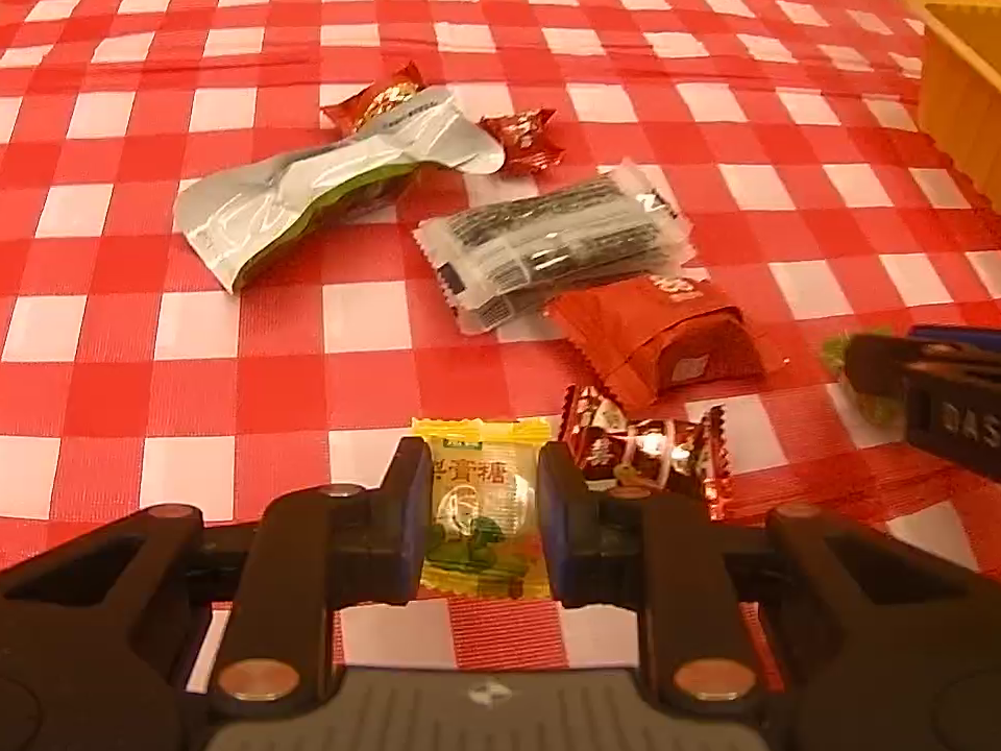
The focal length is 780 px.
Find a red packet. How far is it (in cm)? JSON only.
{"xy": [650, 335], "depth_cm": 22.3}
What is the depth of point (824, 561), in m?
0.079
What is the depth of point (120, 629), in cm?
6.3
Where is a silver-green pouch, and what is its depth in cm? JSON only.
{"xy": [238, 217], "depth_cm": 24.9}
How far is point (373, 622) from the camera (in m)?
0.179
